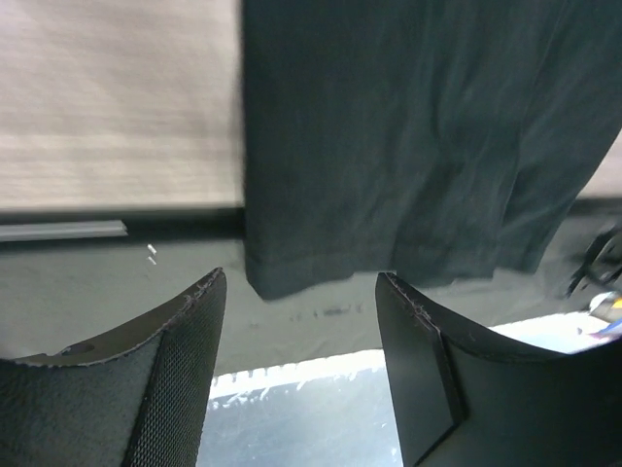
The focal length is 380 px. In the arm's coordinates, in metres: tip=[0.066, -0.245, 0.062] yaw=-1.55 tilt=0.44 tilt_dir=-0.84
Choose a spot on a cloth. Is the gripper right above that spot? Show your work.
Cloth: at (429, 136)
Spot straight below the gripper: (272, 224)
Error right in the image ~ 0.082 m
Error up in the image ~ 0.034 m
Image right, in the arm's axes = (cos(yaw), sin(yaw)) = (cos(-1.55), sin(-1.55)) = (0.021, -1.000)
Image up, in the arm's axes = (-sin(yaw), cos(yaw)) = (1.000, 0.021)
Move = error right * image right + error up * image up = 0.082 * (0.021, -1.000) + 0.034 * (1.000, 0.021) = (0.036, -0.081) m
Goal = tip + move = (0.066, -0.245) + (0.036, -0.081) = (0.102, -0.326) m
Length of the move = sqrt(0.036**2 + (-0.081)**2) = 0.089 m
Lined up (within 0.02 m)? 0.089 >= 0.02, so no
